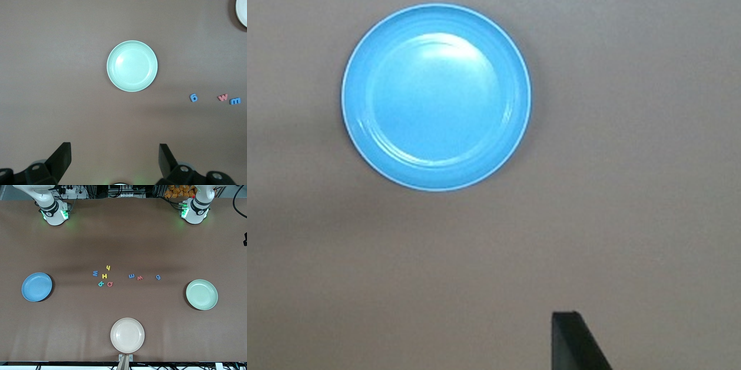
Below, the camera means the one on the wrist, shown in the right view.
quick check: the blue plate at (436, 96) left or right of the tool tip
Should be right.
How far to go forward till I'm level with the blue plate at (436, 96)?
About 17.4 inches.
